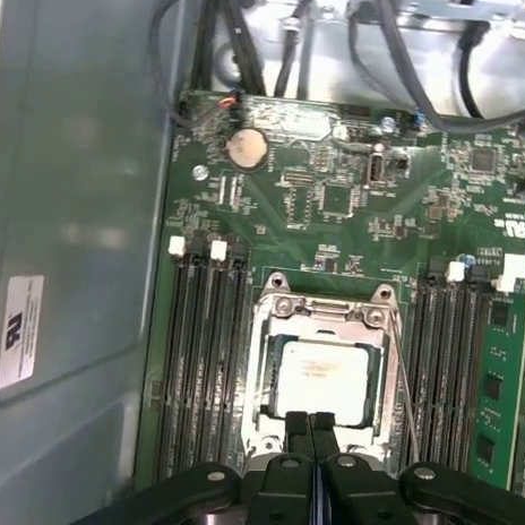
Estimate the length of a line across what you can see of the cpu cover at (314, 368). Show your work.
Actual size ≈ 7.6 cm
Endpoints: (249, 362), (397, 376)
Size in pixels = √((397 − 249)² + (376 − 362)²) = 149 px
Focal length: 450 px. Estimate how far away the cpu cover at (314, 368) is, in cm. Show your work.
Distance from the camera = focal length × actual size / size in pixels = 450 × 7.6 / 149 = 23.0 cm
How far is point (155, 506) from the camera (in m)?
0.094
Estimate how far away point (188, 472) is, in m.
0.108
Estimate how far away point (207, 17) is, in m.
0.252
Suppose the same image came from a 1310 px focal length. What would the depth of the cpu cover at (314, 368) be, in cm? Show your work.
Distance from the camera = focal length × actual size / size in pixels = 1310 × 7.6 / 149 = 66.8 cm
